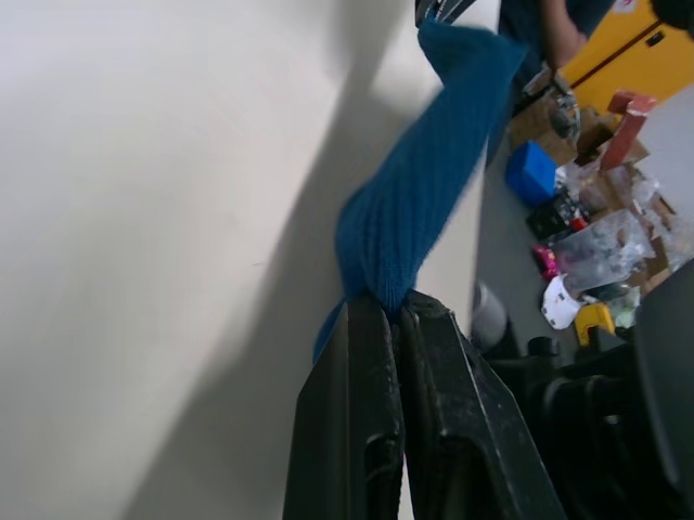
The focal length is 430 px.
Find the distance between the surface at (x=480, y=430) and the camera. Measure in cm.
5.8
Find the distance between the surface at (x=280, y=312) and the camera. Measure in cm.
11.3
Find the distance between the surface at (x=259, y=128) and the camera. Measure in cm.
14.3
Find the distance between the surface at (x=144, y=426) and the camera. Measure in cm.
8.3
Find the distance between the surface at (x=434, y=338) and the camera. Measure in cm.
7.1
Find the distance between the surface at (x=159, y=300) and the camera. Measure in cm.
9.6
